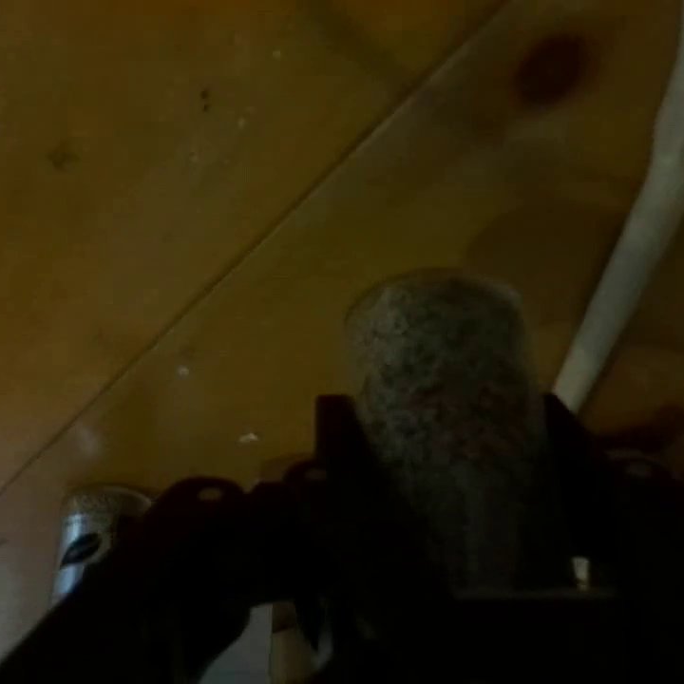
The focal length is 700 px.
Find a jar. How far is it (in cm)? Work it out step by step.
Location: (438, 370)
Endpoints: (373, 450), (544, 418)
Size in pixels = √((544 - 373)² + (450 - 418)²) = 174 px
Physical size ≈ 3.6 cm
Depth = focal length × physical size / size in pixels = 700 × 3.6 / 174 = 14.5 cm
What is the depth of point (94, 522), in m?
0.326
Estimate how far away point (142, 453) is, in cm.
31.1
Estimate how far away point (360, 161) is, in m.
0.169
